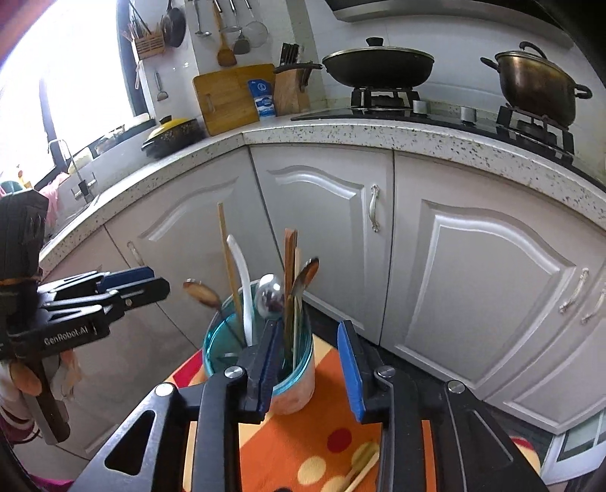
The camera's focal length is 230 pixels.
Taking depth into account, what's the distance between pixel [213, 224] and pixel [236, 340], in mm? A rough figure will do. -> Roughly 488 millimetres.
Calculate the distance from pixel [182, 383] to pixel [423, 84]. Use mm. A rough figure will do. -> Roughly 1117 millimetres.
Less than 720 millimetres between the lens and pixel [182, 383]? -> Yep.
